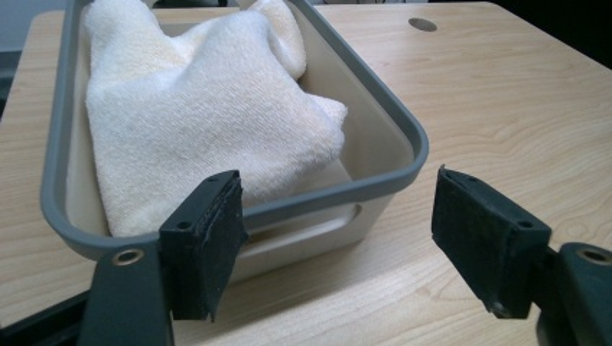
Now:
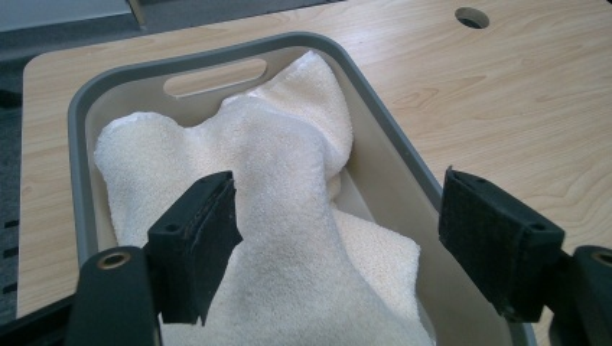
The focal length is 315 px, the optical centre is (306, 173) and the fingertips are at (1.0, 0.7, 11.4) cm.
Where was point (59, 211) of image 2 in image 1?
[42, 106]
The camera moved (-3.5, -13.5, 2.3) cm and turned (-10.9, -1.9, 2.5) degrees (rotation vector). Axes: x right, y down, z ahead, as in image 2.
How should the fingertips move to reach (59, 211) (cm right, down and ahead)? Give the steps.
Same point in image 1: (42, 106)
Lens distortion: small
With the camera's turn undone = (42, 106) rotated by (10.9, 1.9, -2.5) degrees = (41, 55)
Parallax in y = 55 - 211 = -156 px
Pixels from centre = 55 - 173 = -118 px
Depth = (focal length * move down - pixels from centre * move ahead) / parallax = (315 * (-13.5) - (-118) * 2.3) / (-156) = (-4252.5 - (-271.4)) / (-156) = -3981.1 / (-156) = 25.5 cm
Right of the camera: about -20.2 cm
Down from the camera: about 3.1 cm
Offset = (right, down, depth) - fingertips = (-20.2, 3.1, 25.5) - (1.0, 0.7, 11.4) = (-21.2, 2.4, 14.1) cm
Between the fingers? no
